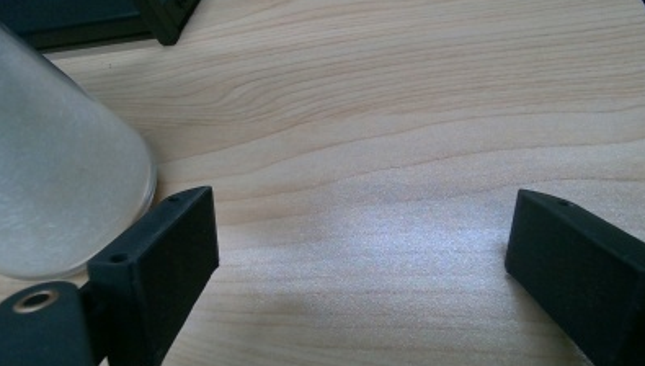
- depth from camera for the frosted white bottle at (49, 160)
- 14.5cm.
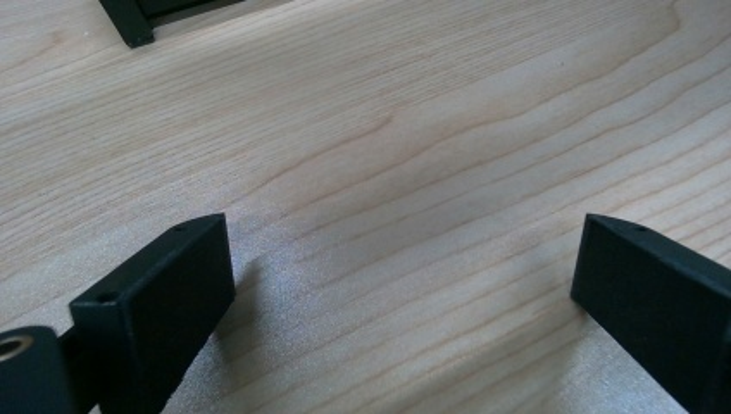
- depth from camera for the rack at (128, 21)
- 17.8cm.
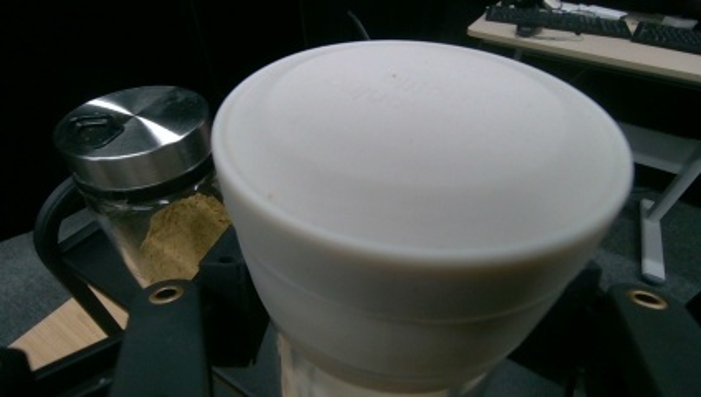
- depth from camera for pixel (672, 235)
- 151.7cm.
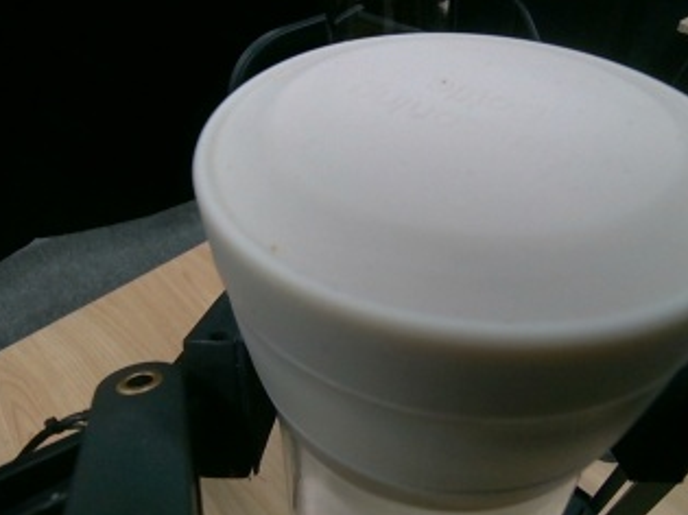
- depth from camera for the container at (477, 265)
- 4.5cm.
